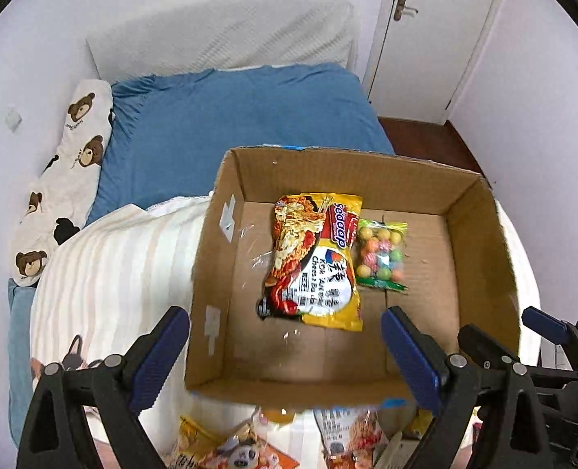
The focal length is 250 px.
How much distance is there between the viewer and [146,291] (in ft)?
0.899

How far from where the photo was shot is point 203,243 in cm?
21.5

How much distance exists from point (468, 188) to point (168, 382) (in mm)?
453

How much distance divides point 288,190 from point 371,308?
179 millimetres

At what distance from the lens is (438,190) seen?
289 millimetres

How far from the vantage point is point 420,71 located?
1264 millimetres

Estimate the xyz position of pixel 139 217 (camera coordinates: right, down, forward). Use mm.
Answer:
(-271, -32, 399)

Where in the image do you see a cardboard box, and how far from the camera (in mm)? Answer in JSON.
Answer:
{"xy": [217, 286], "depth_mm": 243}

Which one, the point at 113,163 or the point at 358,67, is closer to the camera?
the point at 113,163

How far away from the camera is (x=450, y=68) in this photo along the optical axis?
1.201 meters

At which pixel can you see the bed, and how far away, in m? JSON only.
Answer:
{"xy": [241, 123], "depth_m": 0.892}

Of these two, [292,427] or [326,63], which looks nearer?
[292,427]

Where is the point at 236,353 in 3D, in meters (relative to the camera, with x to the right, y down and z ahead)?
(-0.059, 0.135, 0.259)

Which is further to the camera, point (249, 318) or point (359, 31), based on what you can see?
point (359, 31)

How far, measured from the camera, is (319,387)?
0.226 metres

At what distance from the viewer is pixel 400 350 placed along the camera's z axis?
8.7 cm

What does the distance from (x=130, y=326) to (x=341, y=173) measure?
0.322 metres

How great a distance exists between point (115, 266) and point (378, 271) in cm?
34.0

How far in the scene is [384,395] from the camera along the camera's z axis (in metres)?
0.177
